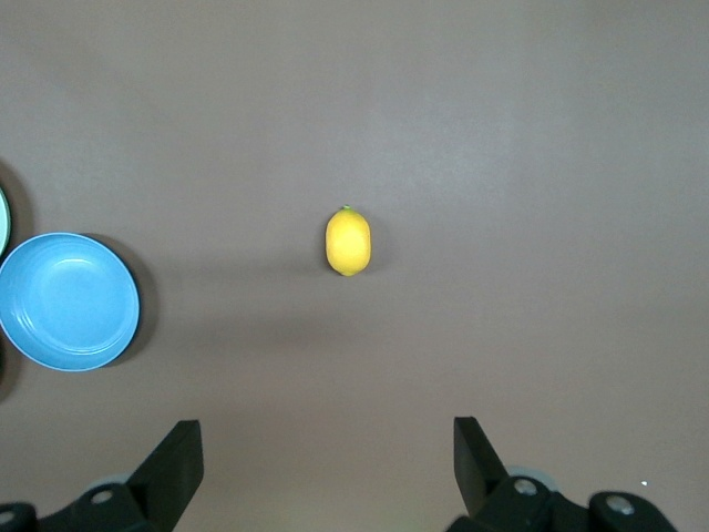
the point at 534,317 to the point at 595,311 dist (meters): 0.089
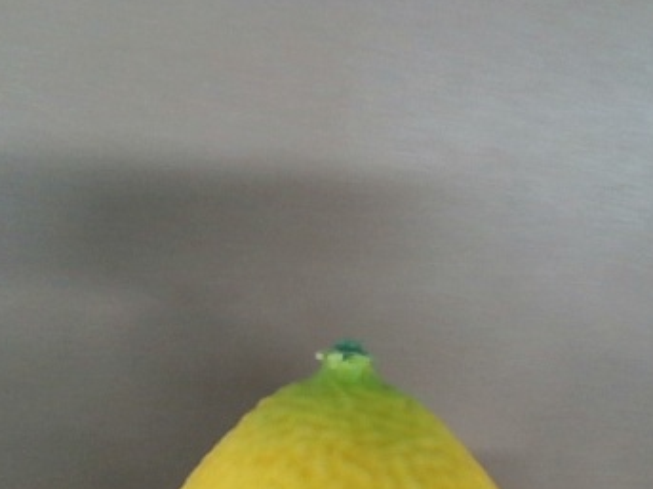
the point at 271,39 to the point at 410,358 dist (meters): 0.097
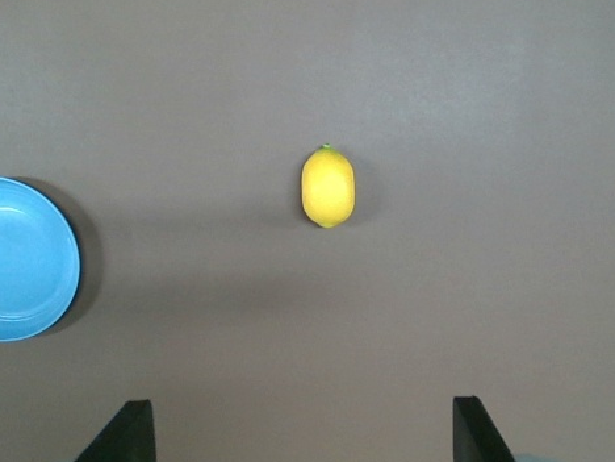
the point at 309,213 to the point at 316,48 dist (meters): 0.190
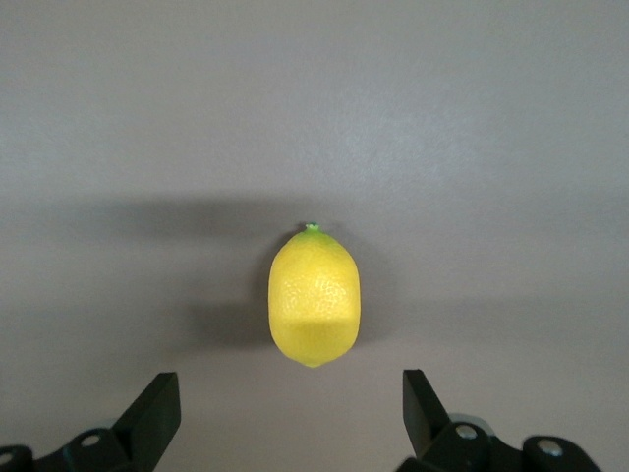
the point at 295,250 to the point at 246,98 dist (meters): 0.110
